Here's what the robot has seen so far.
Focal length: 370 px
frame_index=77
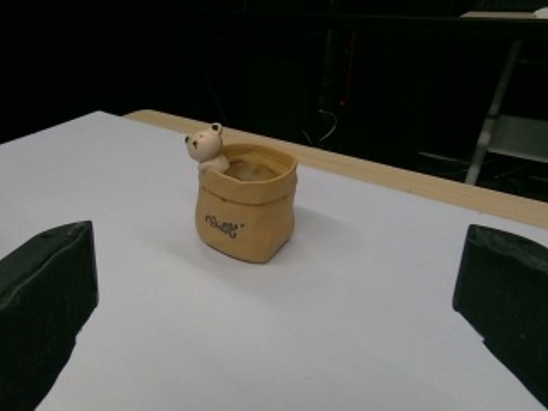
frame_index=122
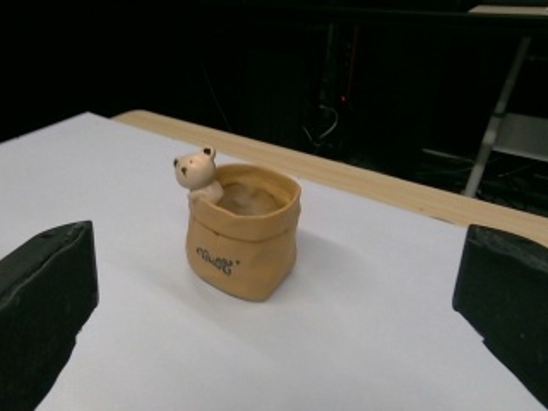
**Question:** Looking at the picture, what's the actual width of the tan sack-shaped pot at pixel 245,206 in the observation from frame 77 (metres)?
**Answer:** 0.076 m

